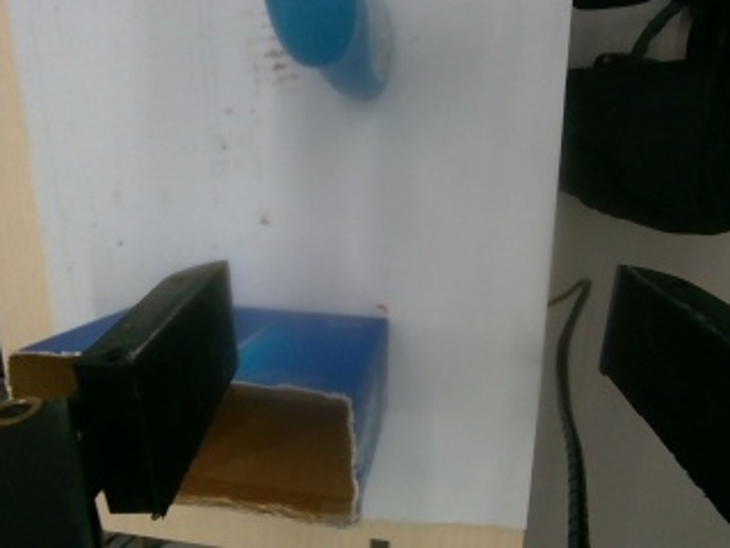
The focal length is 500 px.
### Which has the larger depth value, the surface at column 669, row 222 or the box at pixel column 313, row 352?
the surface at column 669, row 222

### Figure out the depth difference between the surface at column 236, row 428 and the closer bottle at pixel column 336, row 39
0.183 m

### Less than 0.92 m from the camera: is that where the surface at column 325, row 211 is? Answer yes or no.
yes

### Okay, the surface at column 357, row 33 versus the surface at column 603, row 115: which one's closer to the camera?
the surface at column 357, row 33

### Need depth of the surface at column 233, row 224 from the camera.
0.471 m

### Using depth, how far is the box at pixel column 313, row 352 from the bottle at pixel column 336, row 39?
0.218 m

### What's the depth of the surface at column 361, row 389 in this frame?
0.335 m

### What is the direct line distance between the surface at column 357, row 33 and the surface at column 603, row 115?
0.340 m

